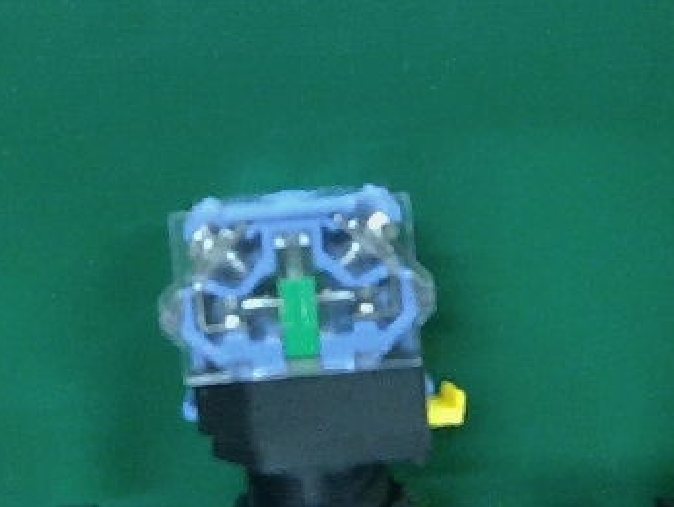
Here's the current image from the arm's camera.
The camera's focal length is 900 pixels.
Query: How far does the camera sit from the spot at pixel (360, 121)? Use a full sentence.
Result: The camera is separated from the spot at pixel (360, 121) by 14.1 cm.
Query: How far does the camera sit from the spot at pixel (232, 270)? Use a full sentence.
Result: The camera is separated from the spot at pixel (232, 270) by 13.3 cm.
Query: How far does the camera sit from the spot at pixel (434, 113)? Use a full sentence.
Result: The camera is separated from the spot at pixel (434, 113) by 14.0 cm.
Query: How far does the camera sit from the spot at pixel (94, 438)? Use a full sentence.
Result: The camera is separated from the spot at pixel (94, 438) by 15.1 cm.
